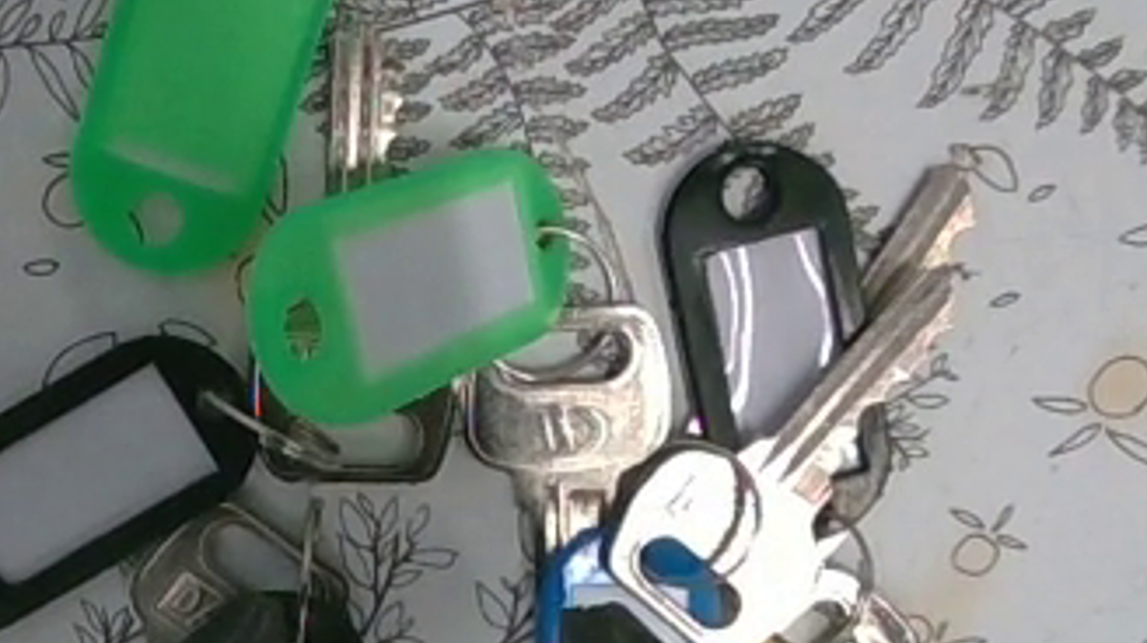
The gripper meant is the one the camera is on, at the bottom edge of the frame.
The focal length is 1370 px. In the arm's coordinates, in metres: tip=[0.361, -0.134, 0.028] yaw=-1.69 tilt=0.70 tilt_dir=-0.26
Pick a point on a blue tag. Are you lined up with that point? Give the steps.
Blue tag: pixel (666, 567)
Spot straight below the gripper: (397, 589)
Gap right in the image ≈ 0.032 m
Gap up in the image ≈ 0.003 m
Image right, in the arm's axes = (cos(yaw), sin(yaw)) = (cos(-1.69), sin(-1.69)) = (-0.119, -0.993)
Image up, in the arm's axes = (-sin(yaw), cos(yaw)) = (0.993, -0.119)
Move = gap right · image right + gap up · image up = 0.032 · (-0.119, -0.993) + 0.003 · (0.993, -0.119) = (-0.001, -0.032) m
Target = tip + move = (0.361, -0.134) + (-0.001, -0.032) = (0.360, -0.166) m
Length of the move = √((-0.001)² + (-0.032)²) = 0.032 m
Lined up (within 0.02 m)? 0.032 ≥ 0.02, so no
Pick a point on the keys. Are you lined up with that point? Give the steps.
Keys: pixel (571, 428)
Spot straight below the gripper: (397, 589)
Gap right in the image ≈ 0.020 m
Gap up in the image ≈ 0.019 m
Image right, in the arm's axes = (cos(yaw), sin(yaw)) = (cos(-1.69), sin(-1.69)) = (-0.119, -0.993)
Image up, in the arm's axes = (-sin(yaw), cos(yaw)) = (0.993, -0.119)
Move = gap right · image right + gap up · image up = 0.020 · (-0.119, -0.993) + 0.019 · (0.993, -0.119) = (0.016, -0.022) m
Target = tip + move = (0.361, -0.134) + (0.016, -0.022) = (0.377, -0.156) m
Length of the move = √(0.016² + (-0.022)²) = 0.027 m
Lined up (within 0.02 m)? 0.027 ≥ 0.02, so no
